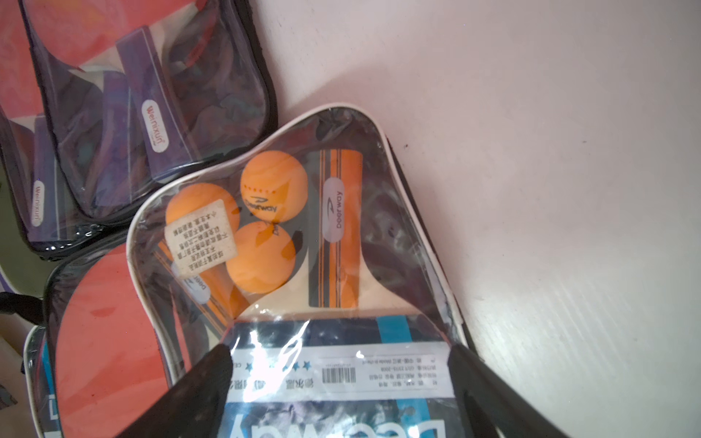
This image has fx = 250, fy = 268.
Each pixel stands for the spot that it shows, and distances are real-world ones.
Between the spot at (172, 312) and the spot at (598, 226), what's the distance?
23.7 cm
Determine whether the spot at (221, 176) is located at a distance greater than 20 cm from the camera. Write 1 for yes and 0 for no.
0
Depth to the spot at (172, 312), please.
14.4 cm
how far between the spot at (565, 134) and the spot at (221, 176)
19.2 cm
What's the 3D distance the spot at (54, 246) to the spot at (82, 402)?
11.6 cm
